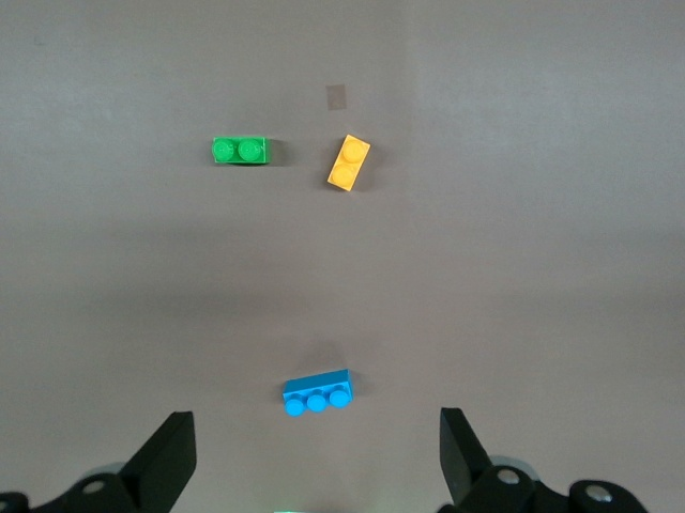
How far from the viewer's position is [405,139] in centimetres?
53.9

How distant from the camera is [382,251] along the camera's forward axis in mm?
573

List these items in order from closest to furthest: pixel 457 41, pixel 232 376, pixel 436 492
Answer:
pixel 457 41 < pixel 232 376 < pixel 436 492

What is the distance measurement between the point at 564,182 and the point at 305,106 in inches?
14.01

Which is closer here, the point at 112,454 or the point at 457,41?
the point at 457,41

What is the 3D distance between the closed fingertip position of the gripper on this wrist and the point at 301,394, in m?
0.44

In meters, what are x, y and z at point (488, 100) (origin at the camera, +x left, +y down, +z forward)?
(-0.182, -0.205, 0.527)

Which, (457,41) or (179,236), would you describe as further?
(179,236)

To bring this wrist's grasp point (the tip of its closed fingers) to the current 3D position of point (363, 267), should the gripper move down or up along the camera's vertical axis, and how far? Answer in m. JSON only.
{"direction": "up", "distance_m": 0.053}

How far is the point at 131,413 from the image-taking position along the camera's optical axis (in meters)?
0.63

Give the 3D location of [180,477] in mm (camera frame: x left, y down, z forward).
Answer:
(54, 71, 135)

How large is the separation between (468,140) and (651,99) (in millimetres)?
236

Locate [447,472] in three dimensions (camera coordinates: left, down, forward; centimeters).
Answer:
(-3.4, 7.1, 13.8)

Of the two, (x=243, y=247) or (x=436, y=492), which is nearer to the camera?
(x=243, y=247)

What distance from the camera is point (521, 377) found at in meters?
0.61

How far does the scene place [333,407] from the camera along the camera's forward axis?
2.065ft

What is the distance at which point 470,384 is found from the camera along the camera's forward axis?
618 mm

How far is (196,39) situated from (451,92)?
1.071 feet

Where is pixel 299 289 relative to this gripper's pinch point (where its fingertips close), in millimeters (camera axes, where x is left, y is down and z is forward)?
(56, -23, 422)

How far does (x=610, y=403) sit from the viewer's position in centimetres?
62.4

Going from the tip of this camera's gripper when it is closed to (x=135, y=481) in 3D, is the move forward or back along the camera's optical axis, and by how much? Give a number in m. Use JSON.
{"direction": "back", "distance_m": 0.052}

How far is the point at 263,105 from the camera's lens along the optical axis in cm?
53.1

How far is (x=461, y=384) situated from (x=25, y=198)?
0.67 m

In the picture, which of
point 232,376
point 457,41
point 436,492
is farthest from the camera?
point 436,492

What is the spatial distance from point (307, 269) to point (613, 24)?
0.49 m

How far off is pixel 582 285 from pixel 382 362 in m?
0.30

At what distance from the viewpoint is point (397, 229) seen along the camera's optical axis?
56.6 centimetres
